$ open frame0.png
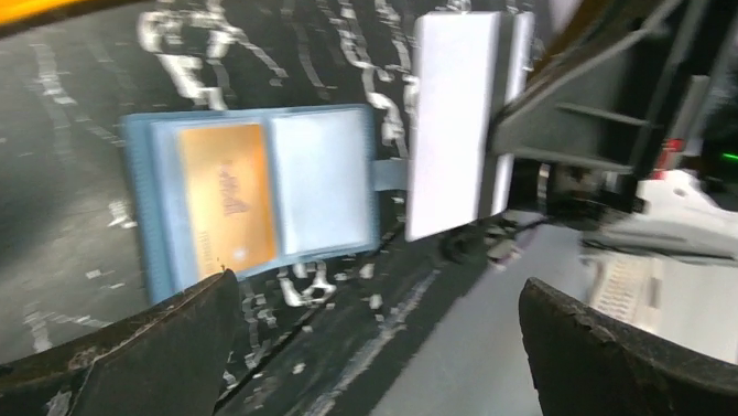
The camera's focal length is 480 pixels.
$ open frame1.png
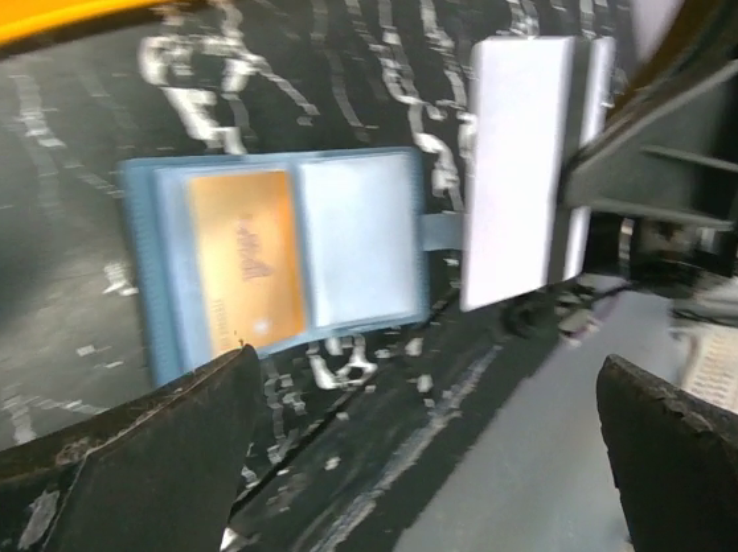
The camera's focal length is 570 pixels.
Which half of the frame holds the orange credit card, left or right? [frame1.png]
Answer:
Left
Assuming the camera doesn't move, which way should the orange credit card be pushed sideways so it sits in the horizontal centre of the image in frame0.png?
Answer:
Right
